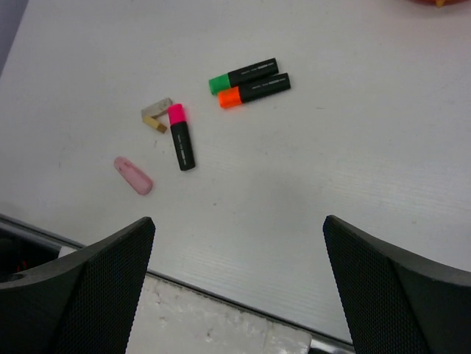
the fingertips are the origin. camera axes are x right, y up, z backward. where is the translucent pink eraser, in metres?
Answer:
(-0.154, 0.019, -0.295)
